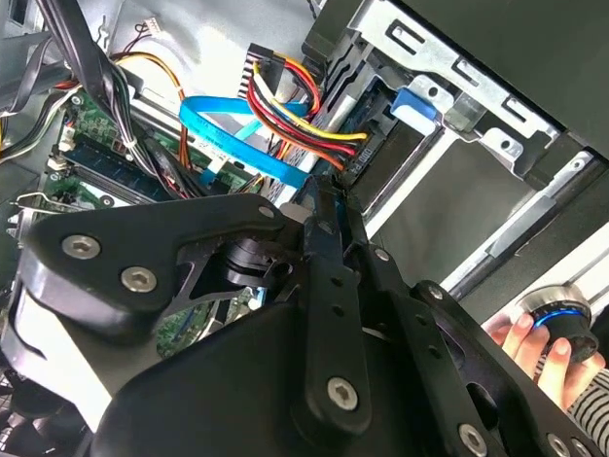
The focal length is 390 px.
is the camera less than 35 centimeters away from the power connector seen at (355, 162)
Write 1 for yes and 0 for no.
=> 1
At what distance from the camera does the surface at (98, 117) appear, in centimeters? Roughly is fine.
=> The depth is 29 centimeters.
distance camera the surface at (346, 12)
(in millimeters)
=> Somewhere near 113 millimeters.
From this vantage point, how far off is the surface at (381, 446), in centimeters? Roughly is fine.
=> Roughly 6 centimeters from the viewpoint.
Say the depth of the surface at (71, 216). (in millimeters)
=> Somewhere near 74 millimeters.
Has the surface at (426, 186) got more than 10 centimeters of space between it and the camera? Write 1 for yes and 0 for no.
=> 1
